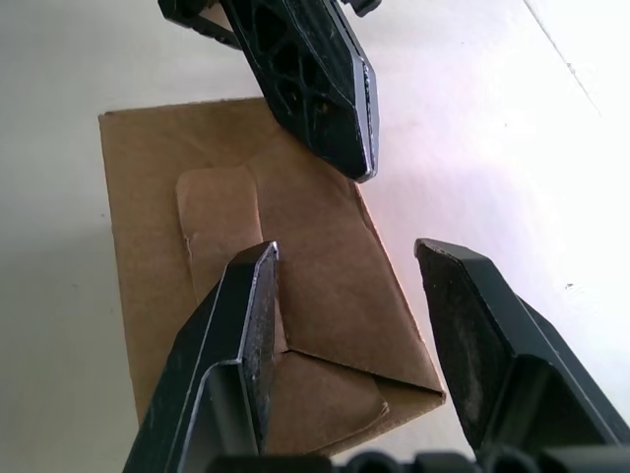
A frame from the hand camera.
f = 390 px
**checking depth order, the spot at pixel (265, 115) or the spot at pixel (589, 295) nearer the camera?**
The spot at pixel (265, 115)

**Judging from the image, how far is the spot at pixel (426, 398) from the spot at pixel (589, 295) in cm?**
13.2 cm

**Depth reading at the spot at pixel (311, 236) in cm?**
10.5 cm

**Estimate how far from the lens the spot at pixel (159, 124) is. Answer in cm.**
10.9 cm

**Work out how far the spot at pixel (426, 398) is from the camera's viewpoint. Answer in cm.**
9.0 cm

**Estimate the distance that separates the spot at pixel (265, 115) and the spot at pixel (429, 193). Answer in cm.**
10.0 cm

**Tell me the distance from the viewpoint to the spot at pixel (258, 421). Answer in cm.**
6.9 cm

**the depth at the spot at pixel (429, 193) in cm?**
18.4 cm

